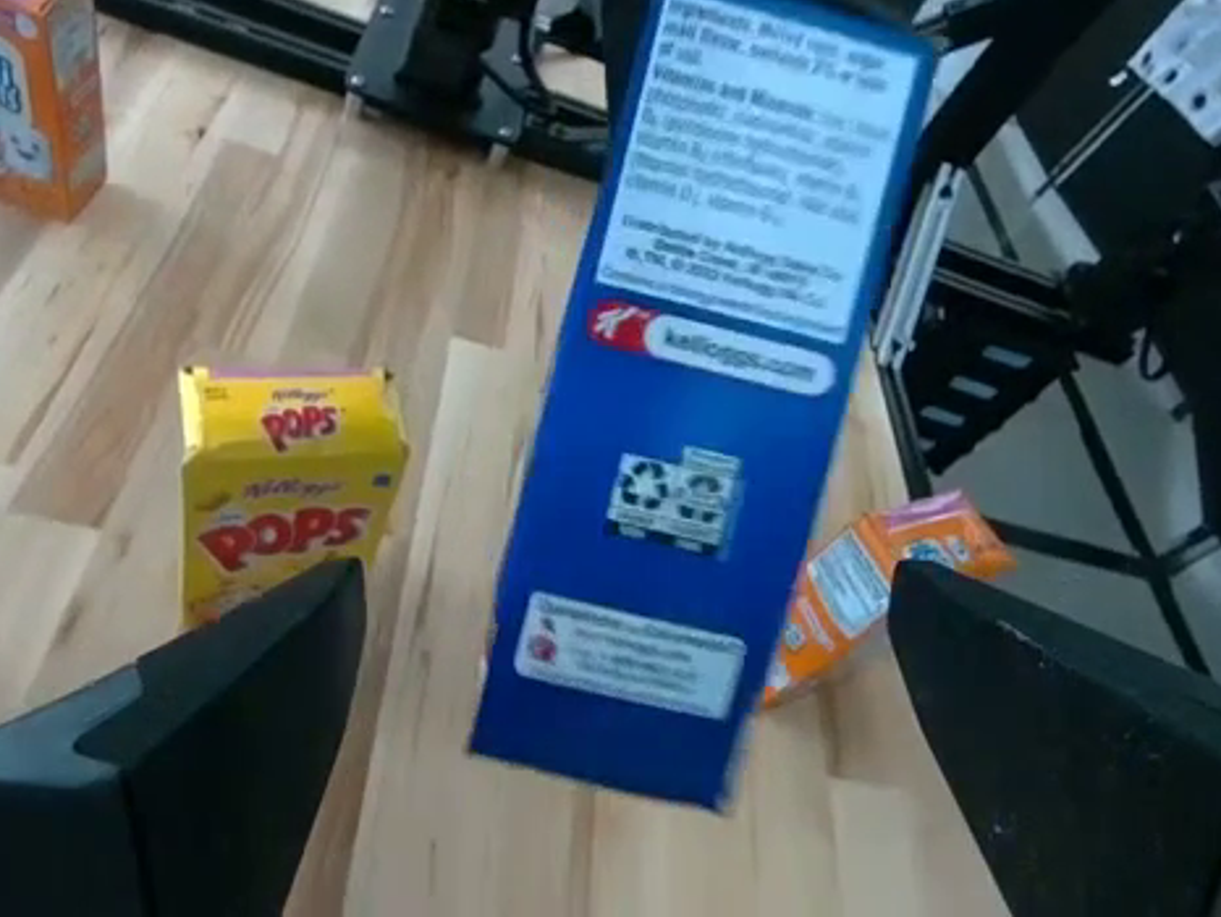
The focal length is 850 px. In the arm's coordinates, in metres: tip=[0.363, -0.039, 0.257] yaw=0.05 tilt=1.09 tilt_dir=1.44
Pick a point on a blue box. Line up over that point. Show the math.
Blue box: at (732, 263)
Where the gripper would land: (572, 686)
Error right in the picture ≈ 0.007 m
Error up in the picture ≈ 0.043 m
Picture right, in the arm's axes = (cos(yaw), sin(yaw)) = (cos(0.05), sin(0.05)) = (0.999, 0.050)
Picture up, in the arm's axes = (-sin(yaw), cos(yaw)) = (-0.050, 0.999)
Move = error right × picture right + error up × picture up = 0.007 × (0.999, 0.050) + 0.043 × (-0.050, 0.999) = (0.005, 0.043) m
New position = tip + move = (0.363, -0.039) + (0.005, 0.043) = (0.368, 0.004) m
Length of the move = √(0.005² + 0.043²) = 0.043 m
Lined up before moving (within 0.02 m)? 0.043 ≥ 0.02, so no
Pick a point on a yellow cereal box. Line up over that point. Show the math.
Yellow cereal box: at (297, 449)
Where the gripper would land: (572, 686)
Error right in the picture ≈ -0.056 m
Error up in the picture ≈ 0.125 m
Picture right, in the arm's axes = (cos(yaw), sin(yaw)) = (cos(0.05), sin(0.05)) = (0.999, 0.050)
Picture up, in the arm's axes = (-sin(yaw), cos(yaw)) = (-0.050, 0.999)
Move = error right × picture right + error up × picture up = -0.056 × (0.999, 0.050) + 0.125 × (-0.050, 0.999) = (-0.062, 0.122) m
New position = tip + move = (0.363, -0.039) + (-0.062, 0.122) = (0.301, 0.083) m
Length of the move = √((-0.062)² + 0.122²) = 0.137 m
Lined up before moving (within 0.02 m)? 0.137 ≥ 0.02, so no
